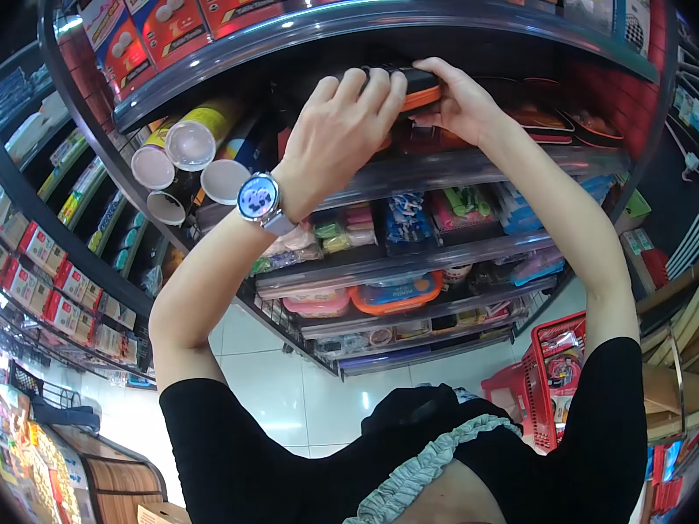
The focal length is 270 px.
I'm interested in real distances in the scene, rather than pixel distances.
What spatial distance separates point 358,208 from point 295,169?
0.405 m

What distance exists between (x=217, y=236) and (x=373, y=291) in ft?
1.760

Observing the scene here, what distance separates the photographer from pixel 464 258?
606 millimetres

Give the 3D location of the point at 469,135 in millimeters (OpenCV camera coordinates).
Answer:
(132, -138, 249)

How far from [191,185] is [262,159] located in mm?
119

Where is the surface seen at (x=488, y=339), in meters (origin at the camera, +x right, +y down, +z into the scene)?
(0.724, 0.403, 1.223)

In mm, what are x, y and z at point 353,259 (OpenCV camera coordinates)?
(9, -5, 603)

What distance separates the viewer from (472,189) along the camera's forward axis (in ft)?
1.835

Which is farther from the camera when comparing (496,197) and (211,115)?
(496,197)

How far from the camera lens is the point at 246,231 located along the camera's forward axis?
8.76 inches

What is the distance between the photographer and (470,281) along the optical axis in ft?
2.480

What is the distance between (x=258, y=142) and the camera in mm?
328

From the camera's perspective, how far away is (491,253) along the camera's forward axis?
58.7 centimetres

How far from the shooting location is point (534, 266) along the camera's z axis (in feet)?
2.187

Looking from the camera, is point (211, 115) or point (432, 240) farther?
point (432, 240)

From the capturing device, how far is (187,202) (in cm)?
32.7

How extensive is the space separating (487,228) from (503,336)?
0.973 m

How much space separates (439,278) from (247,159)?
569mm

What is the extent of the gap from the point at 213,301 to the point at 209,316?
0.016 meters

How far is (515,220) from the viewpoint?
49.7 centimetres
